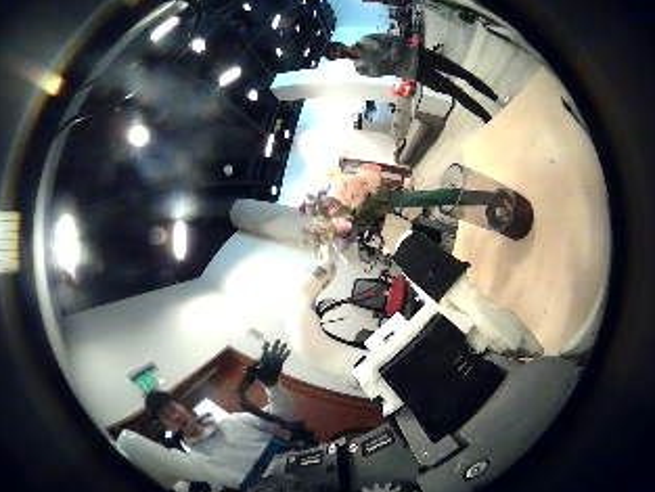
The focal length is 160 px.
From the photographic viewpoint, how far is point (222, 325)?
1.47 metres

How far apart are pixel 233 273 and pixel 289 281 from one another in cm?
90.3

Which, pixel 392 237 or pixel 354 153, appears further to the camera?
pixel 354 153

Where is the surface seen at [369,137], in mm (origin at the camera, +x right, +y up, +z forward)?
(1098, 2791, 3490)

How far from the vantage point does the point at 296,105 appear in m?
3.58

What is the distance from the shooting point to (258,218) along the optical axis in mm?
2467

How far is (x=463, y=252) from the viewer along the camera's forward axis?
504mm

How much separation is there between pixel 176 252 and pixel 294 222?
5.746 feet

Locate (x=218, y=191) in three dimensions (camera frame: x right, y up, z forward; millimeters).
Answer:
(-2023, 1014, 2468)

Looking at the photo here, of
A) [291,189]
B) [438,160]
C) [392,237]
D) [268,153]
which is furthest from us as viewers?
[291,189]

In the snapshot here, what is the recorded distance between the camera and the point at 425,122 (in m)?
1.89

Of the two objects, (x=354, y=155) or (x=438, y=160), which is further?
(x=354, y=155)

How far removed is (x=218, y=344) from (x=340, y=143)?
457.7 centimetres

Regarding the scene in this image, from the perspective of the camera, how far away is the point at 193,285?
182.1 centimetres

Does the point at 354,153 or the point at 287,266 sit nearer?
the point at 287,266

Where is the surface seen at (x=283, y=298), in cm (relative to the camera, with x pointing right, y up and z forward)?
(-57.5, -69.3, 198.1)

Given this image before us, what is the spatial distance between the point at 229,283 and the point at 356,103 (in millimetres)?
5111

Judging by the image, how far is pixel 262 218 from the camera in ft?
8.04

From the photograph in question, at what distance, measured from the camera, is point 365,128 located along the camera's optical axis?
3.46 metres

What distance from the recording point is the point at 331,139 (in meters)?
3.60

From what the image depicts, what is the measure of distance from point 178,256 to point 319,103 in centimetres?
487.6

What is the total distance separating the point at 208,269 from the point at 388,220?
275.8 cm

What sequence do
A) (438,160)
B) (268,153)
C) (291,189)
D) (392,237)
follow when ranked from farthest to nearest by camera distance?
(291,189)
(268,153)
(438,160)
(392,237)
